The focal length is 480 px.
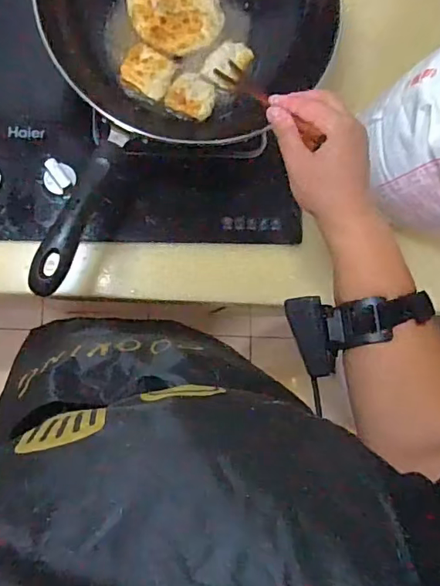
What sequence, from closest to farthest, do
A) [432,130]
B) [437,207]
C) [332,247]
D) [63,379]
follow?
[63,379], [332,247], [432,130], [437,207]

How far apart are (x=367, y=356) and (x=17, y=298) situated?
1164 mm

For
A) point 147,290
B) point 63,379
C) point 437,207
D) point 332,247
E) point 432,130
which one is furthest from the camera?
point 147,290

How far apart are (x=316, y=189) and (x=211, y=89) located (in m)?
0.243

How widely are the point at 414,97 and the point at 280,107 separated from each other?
0.171 meters

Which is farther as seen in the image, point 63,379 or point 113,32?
point 113,32

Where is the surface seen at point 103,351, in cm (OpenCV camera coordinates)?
(-10.3, 5.1, 40.8)

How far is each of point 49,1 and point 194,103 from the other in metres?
0.190

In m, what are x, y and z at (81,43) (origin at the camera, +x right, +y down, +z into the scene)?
(-0.160, -0.284, 0.539)

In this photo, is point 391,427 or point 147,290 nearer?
point 391,427

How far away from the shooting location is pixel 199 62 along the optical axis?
23.39 inches

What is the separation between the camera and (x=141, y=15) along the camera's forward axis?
57.2 cm

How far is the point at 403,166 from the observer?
555 mm

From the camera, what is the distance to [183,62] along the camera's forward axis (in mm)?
592

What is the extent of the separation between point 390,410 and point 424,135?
0.942ft

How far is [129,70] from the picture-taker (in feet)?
1.834

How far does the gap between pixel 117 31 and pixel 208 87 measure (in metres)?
0.123

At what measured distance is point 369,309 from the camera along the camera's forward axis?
1.304 ft

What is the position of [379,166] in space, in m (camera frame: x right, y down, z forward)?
(0.183, -0.148, 0.594)

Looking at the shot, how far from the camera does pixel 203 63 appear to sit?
1.952 ft

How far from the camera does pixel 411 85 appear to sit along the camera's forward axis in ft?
1.747

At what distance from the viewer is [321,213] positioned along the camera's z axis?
16.66 inches

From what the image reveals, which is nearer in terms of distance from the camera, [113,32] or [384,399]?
[384,399]
